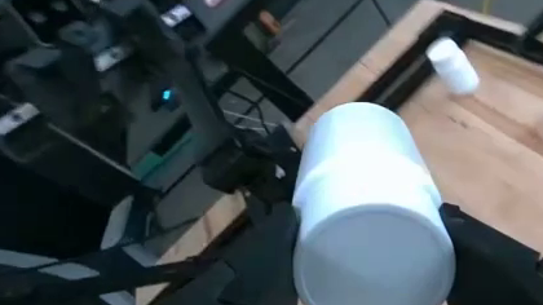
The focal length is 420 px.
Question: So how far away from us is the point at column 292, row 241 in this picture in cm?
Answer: ~8.8 cm.

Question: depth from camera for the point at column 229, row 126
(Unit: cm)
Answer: ~59.2 cm.

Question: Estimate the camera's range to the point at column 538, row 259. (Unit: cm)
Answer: ~6.8 cm.

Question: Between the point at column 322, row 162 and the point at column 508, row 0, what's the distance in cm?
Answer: ~217.6 cm.

